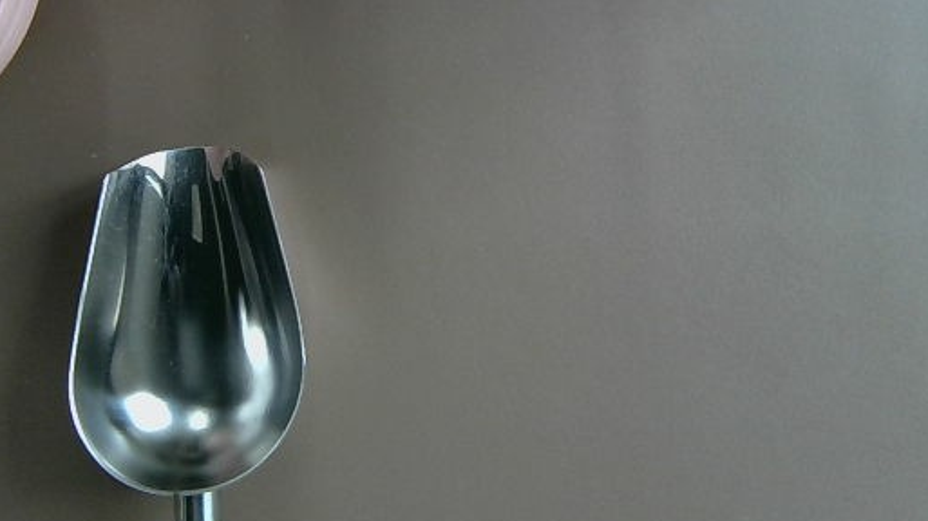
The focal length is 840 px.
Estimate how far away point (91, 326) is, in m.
0.36
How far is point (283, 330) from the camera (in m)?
0.36
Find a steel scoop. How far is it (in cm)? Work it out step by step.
Pixel: (190, 317)
Edge pixels: (71, 360), (300, 391)
Apparent size = √((300 − 71)² + (391 − 360)²) = 231 px
Actual size ≈ 9.8 cm
Depth = focal length × actual size ÷ apparent size = 840 × 9.8 ÷ 231 = 35.6 cm
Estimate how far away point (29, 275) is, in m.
0.39
